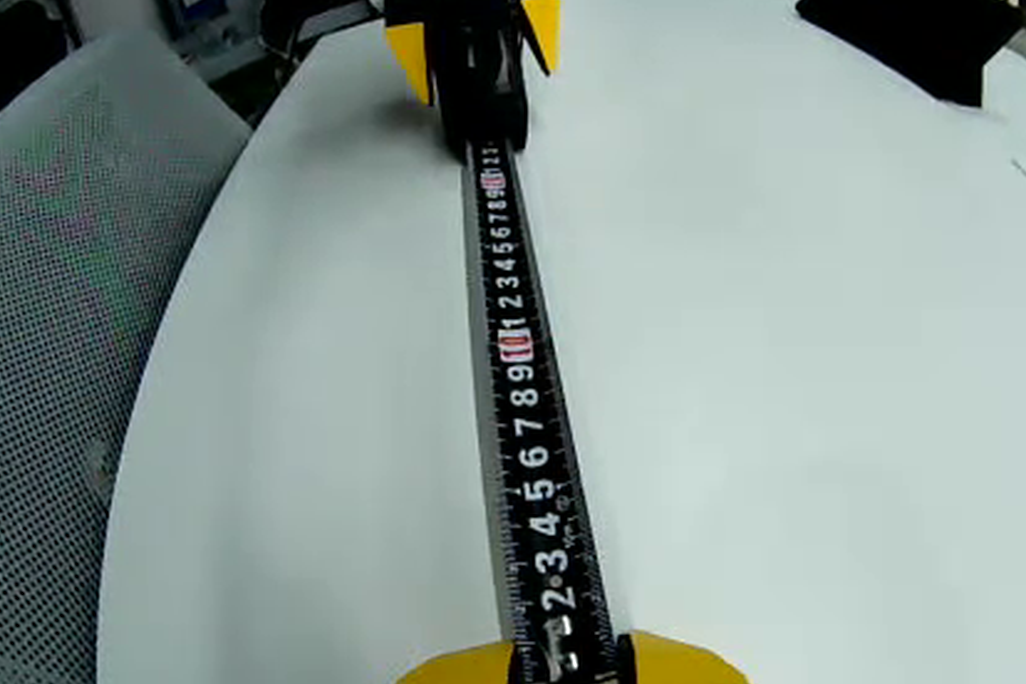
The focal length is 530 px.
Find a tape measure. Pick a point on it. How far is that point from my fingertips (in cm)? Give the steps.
Where the fingertips would meet: pixel (587, 619), depth ≈ 12.5 cm
Tape measure: pixel (561, 633), depth ≈ 11.5 cm
Forward = object depth - fingertip depth = 11.5 - 12.5 = -1.0 cm
Right of the fingertips ≈ -0.7 cm
Down from the fingertips ≈ -0.1 cm
Total distance = sqrt(forward^2 + right^2 + down^2) = sqrt((-1.0)^2 + (-0.7)^2 + (-0.1)^2) = 1.2 cm
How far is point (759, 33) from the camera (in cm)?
37.0
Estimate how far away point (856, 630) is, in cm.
12.0
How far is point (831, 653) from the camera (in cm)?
11.7
